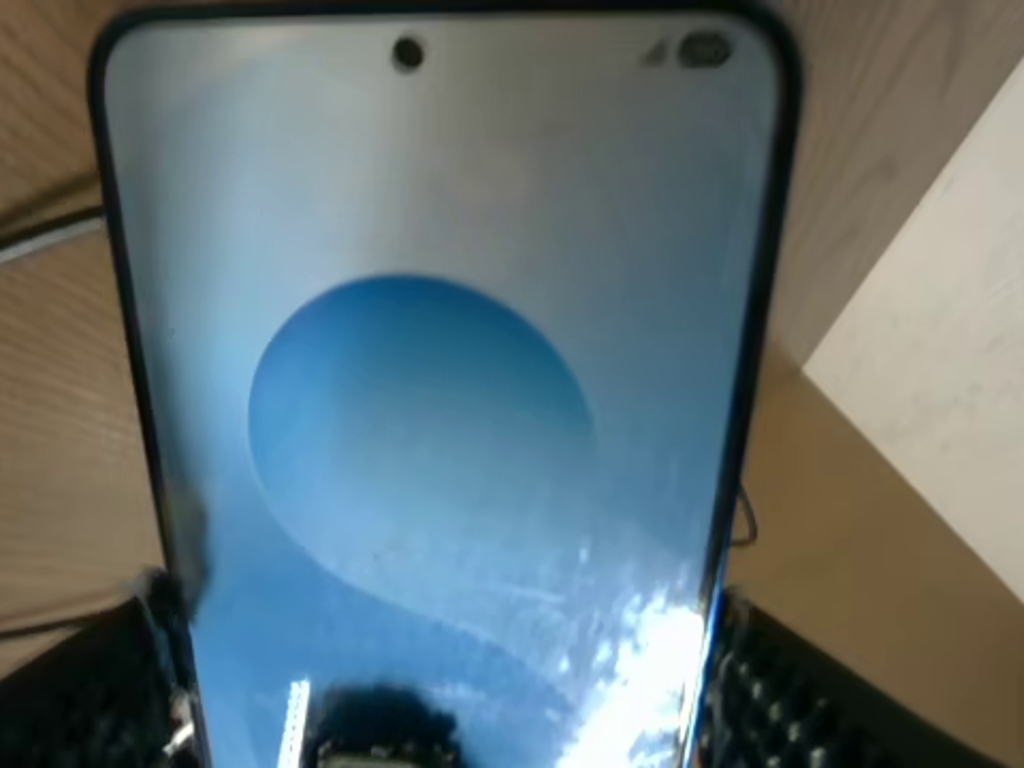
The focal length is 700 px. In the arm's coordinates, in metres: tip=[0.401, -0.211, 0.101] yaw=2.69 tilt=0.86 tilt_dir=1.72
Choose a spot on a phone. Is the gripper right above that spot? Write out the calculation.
Phone: at (444, 195)
Where the gripper would land: (432, 616)
Offset right in the picture ≈ 0.022 m
Offset up in the picture ≈ 0.043 m
Picture right, in the arm's axes = (cos(yaw), sin(yaw)) = (cos(2.69), sin(2.69)) = (-0.900, 0.436)
Picture up, in the arm's axes = (-sin(yaw), cos(yaw)) = (-0.436, -0.900)
Move = offset right × picture right + offset up × picture up = 0.022 × (-0.900, 0.436) + 0.043 × (-0.436, -0.900) = (-0.039, -0.029) m
New position = tip + move = (0.401, -0.211) + (-0.039, -0.029) = (0.362, -0.240) m
Distance to move = √((-0.039)² + (-0.029)²) = 0.049 m
Lined up (within 0.02 m)? 0.049 ≥ 0.02, so no
